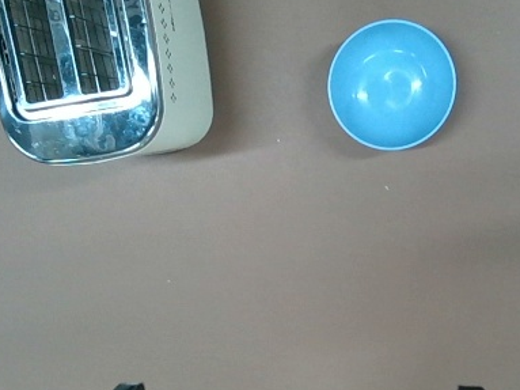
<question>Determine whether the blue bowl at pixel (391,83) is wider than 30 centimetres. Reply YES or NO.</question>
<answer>NO.</answer>
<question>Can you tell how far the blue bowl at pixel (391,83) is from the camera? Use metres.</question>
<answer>0.589 metres.</answer>
